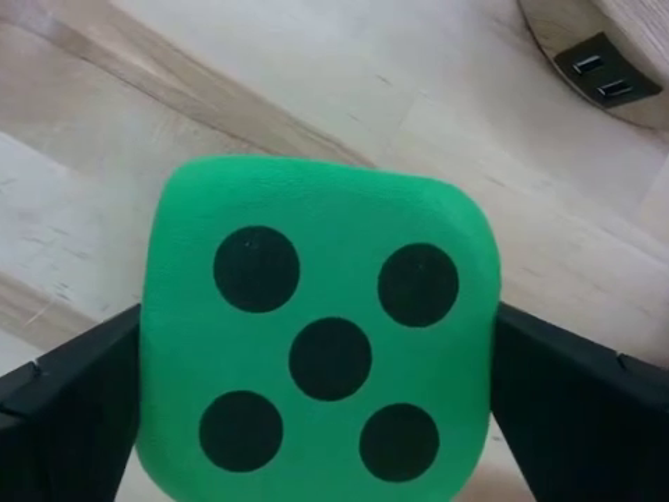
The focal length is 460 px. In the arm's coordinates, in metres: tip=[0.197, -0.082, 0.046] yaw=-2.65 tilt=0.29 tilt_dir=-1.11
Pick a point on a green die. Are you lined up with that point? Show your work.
Green die: pixel (322, 350)
Where the gripper would land: (323, 325)
Offset right in the image ≈ -0.003 m
Offset up in the image ≈ -0.001 m
Image right, in the arm's axes = (cos(yaw), sin(yaw)) = (cos(-2.65), sin(-2.65)) = (-0.882, -0.472)
Image up, in the arm's axes = (-sin(yaw), cos(yaw)) = (0.472, -0.882)
Move = offset right × image right + offset up × image up = -0.003 × (-0.882, -0.472) + (-0.001) × (0.472, -0.882) = (0.002, 0.002) m
New position = tip + move = (0.197, -0.082) + (0.002, 0.002) = (0.199, -0.080) m
Distance to move = √(0.002² + 0.002²) = 0.003 m
Lined up (within 0.02 m)? 0.003 < 0.02, so yes
